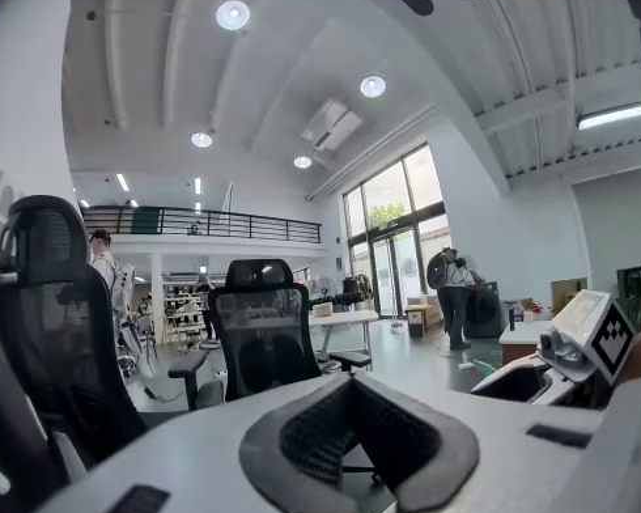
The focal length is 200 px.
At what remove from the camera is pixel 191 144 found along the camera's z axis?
5.371 meters

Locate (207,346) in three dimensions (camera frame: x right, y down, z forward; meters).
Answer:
(-2.517, 1.884, 3.826)

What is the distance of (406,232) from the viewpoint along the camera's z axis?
483.4 centimetres

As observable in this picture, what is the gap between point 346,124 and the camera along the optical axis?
15.352 ft

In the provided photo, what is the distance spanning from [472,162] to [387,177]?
2.496 m

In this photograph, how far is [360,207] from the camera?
20.302ft

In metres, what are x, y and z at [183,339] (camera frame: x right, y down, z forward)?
(-3.651, 2.074, 4.485)

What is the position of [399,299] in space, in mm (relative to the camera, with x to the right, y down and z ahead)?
(2092, 1118, 4877)

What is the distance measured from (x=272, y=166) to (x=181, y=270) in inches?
178.73

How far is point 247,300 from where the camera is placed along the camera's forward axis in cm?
98.0

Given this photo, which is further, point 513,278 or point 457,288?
point 513,278

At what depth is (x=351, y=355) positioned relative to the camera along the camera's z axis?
795 millimetres

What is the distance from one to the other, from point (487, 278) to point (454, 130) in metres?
3.277

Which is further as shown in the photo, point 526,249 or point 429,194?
point 429,194

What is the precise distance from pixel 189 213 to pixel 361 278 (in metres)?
5.357

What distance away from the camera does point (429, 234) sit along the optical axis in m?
4.298

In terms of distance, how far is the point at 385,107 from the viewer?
434.2 centimetres

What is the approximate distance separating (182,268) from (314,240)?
4.335m

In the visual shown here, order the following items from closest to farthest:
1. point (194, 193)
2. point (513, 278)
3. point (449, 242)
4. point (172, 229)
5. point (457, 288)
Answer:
point (457, 288) < point (513, 278) < point (449, 242) < point (172, 229) < point (194, 193)

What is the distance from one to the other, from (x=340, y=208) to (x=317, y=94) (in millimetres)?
3407

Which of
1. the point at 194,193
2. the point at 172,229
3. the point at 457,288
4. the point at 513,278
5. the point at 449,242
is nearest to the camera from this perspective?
the point at 457,288

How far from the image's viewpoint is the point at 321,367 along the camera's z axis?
7.019 feet

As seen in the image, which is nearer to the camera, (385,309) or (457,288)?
(457,288)
